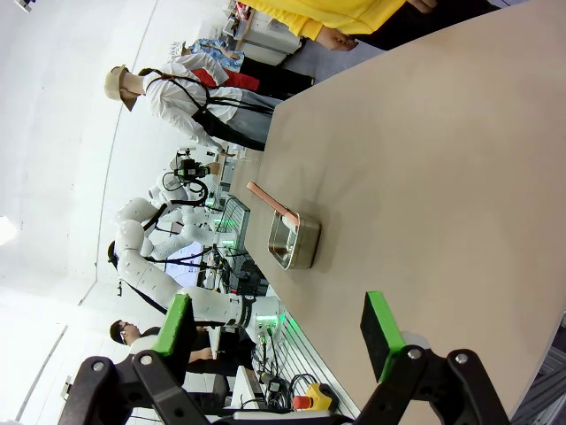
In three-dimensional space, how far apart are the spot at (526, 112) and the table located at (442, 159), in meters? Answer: Looks like 0.138 meters.
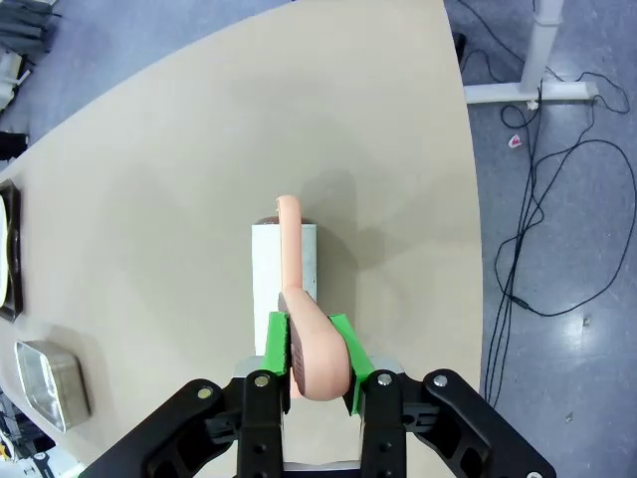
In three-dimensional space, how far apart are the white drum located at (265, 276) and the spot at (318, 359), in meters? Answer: Looks like 0.115 meters.
